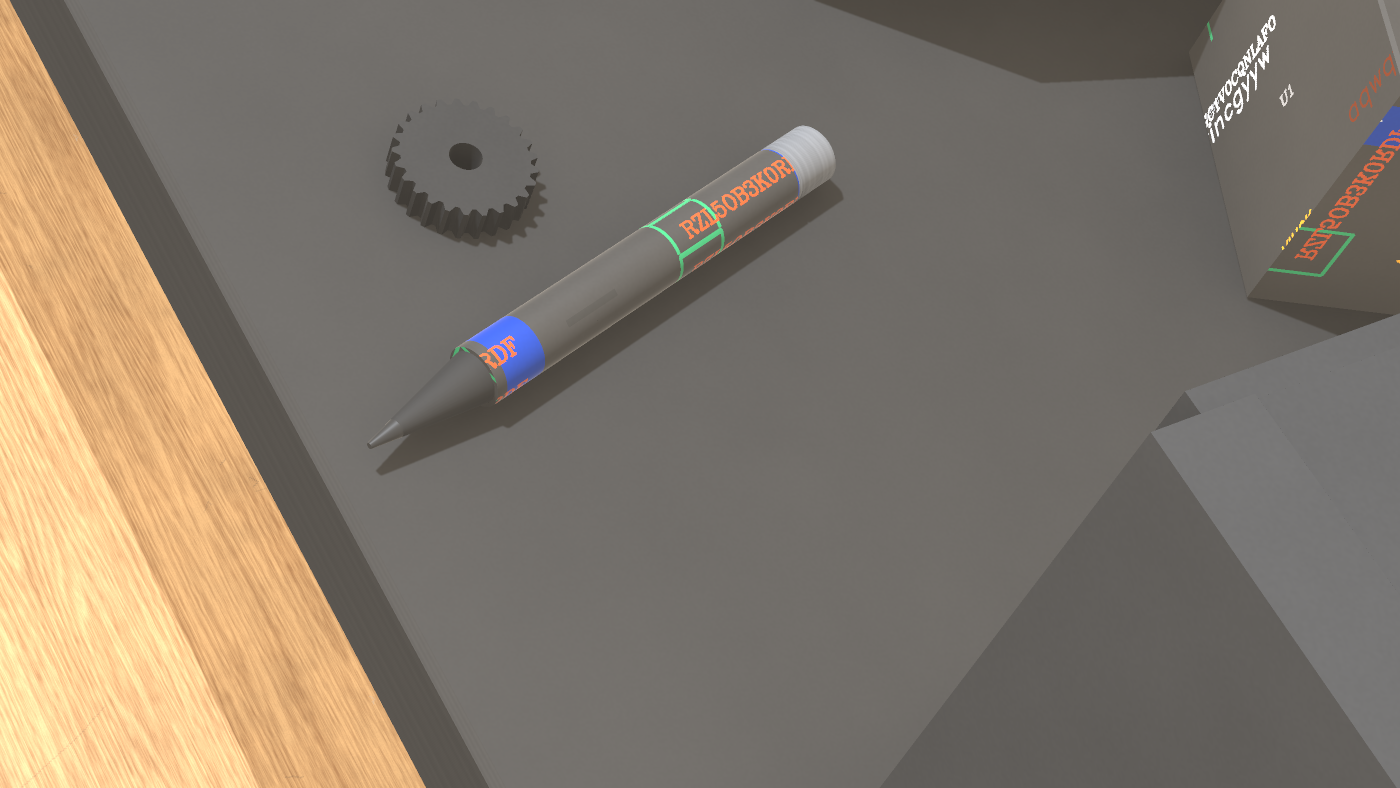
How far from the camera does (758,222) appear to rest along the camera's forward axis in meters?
0.54

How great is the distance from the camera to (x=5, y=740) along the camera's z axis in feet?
3.83

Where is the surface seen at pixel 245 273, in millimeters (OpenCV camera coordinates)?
(-88, -23, 504)

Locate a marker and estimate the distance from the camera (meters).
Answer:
(617, 282), 0.512 meters

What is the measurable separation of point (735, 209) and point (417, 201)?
0.07 m

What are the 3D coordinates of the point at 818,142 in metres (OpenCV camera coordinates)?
(0.025, -0.053, 0.549)

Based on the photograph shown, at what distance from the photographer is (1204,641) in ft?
0.97

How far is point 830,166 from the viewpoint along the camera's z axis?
55.1 cm

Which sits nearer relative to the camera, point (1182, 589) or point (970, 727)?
point (1182, 589)

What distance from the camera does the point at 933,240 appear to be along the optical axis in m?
0.56

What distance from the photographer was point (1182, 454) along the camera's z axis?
29.4 centimetres

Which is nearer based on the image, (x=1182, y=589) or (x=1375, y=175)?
(x=1182, y=589)

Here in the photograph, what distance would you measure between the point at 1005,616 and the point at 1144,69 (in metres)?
0.16

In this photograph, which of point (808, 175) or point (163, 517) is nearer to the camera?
point (808, 175)

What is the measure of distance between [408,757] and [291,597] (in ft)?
0.32

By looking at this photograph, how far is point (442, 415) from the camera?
0.49 metres

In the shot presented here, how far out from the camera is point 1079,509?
53.0 cm

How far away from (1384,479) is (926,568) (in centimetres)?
21.3
